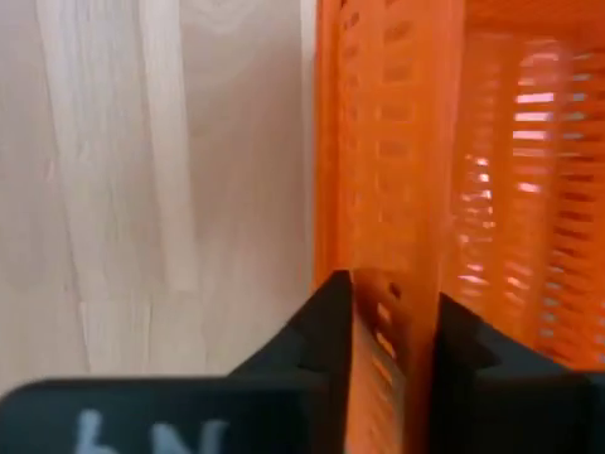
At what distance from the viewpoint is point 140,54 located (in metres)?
0.146

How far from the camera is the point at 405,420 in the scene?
76 mm

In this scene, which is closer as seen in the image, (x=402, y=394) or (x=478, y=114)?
(x=402, y=394)

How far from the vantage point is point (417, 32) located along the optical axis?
0.068m

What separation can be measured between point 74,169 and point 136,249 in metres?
0.035

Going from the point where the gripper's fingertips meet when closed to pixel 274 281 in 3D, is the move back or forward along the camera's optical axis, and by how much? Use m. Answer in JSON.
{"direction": "forward", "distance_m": 0.067}

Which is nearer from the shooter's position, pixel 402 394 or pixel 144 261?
pixel 402 394

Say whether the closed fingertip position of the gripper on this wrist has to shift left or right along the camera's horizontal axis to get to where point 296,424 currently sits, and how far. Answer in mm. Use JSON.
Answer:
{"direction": "left", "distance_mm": 19}

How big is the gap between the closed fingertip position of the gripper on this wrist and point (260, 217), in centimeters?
7.3

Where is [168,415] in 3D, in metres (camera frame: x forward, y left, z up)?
(0.035, 0.011, -0.016)

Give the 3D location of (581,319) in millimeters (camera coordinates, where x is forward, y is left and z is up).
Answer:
(168, -121, -40)

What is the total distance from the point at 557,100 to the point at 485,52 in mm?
41

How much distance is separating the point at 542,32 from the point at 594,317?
4.72 inches

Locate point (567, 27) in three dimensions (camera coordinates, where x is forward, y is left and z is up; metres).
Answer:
(0.150, -0.103, 0.078)

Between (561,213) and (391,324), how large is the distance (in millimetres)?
139

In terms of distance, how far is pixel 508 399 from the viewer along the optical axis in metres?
0.047

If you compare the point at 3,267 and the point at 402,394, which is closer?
the point at 402,394

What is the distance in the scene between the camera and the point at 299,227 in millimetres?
173

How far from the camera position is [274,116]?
162mm

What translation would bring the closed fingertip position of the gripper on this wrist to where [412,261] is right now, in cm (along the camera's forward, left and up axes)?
(-3.7, -0.1, 1.3)

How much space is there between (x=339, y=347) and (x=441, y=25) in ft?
0.178

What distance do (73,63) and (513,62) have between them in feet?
0.539

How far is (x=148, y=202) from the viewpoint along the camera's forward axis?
0.517 feet

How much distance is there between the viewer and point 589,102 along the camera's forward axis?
6.38 inches

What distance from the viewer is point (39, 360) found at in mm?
160
